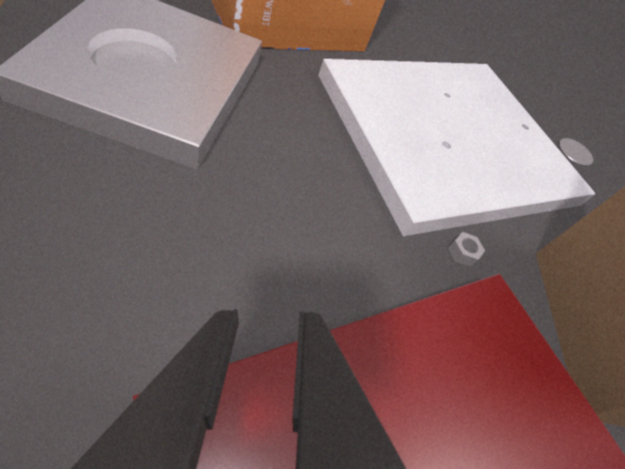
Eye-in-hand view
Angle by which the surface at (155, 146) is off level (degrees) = 90
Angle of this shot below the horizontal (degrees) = 52
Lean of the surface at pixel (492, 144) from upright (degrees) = 90
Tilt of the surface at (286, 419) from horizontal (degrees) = 0
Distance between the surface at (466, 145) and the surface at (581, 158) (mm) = 98
